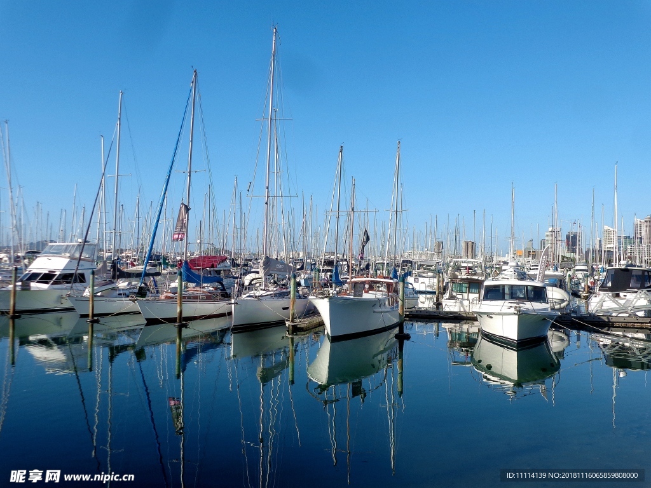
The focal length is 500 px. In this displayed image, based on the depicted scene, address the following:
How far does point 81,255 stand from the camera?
3403 cm

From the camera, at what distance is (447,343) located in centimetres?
2550

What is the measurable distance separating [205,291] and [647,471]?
25.8 m

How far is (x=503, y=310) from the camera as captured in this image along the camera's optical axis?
23.4m

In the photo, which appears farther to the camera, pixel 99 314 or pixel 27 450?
pixel 99 314

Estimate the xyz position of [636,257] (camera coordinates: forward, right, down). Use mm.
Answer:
(62031, 38576, 1616)

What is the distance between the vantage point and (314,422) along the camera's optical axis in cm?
1359

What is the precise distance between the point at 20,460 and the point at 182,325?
1773cm

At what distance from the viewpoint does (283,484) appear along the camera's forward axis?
9.83 m

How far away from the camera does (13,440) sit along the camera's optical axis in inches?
458

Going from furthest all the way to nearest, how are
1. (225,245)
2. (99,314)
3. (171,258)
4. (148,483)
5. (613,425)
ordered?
(171,258)
(225,245)
(99,314)
(613,425)
(148,483)

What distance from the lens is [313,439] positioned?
40.4ft

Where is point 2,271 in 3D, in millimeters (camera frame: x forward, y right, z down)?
(44562, -28788, 2406)

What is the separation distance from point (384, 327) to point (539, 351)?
8.04 meters

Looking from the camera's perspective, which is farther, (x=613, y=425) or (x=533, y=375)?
(x=533, y=375)

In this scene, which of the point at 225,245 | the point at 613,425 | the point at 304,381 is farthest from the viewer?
the point at 225,245

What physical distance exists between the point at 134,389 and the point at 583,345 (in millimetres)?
20348

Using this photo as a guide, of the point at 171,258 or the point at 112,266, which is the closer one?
the point at 112,266

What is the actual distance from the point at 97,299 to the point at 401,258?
21733 millimetres

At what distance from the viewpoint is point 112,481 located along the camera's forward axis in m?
9.66

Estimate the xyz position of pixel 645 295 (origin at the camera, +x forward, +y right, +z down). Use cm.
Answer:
(3000, 1919, 311)

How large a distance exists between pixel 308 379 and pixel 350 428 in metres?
5.39

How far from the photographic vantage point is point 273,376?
1875cm
